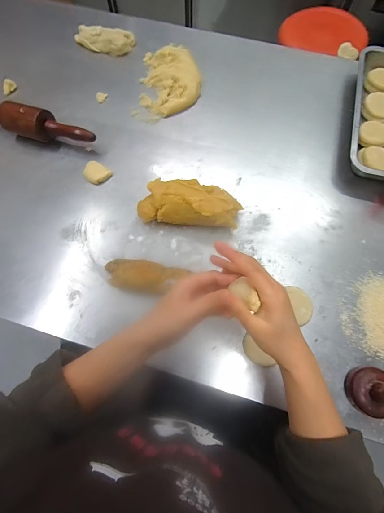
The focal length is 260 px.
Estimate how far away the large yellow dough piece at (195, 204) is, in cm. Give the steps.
Endpoints: (139, 202), (242, 208)
True size ≈ 18.8 cm
Size in the image = √((242 - 139)² + (208 - 202)²) = 103 px
Distance from the camera = focal length · true size / size in the image = 260 · 18.8 / 103 = 47.5 cm
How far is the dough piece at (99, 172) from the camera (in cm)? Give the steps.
Endpoints: (86, 163), (109, 179)
True size ≈ 5.4 cm
Size in the image = √((109 - 86)² + (179 - 163)²) = 28 px
Distance from the camera = focal length · true size / size in the image = 260 · 5.4 / 28 = 50.1 cm
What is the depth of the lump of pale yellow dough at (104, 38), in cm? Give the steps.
Endpoints: (74, 35), (135, 45)
True size ≈ 15.1 cm
Size in the image = √((135 - 74)² + (45 - 35)²) = 62 px
Distance from the camera = focal length · true size / size in the image = 260 · 15.1 / 62 = 63.3 cm
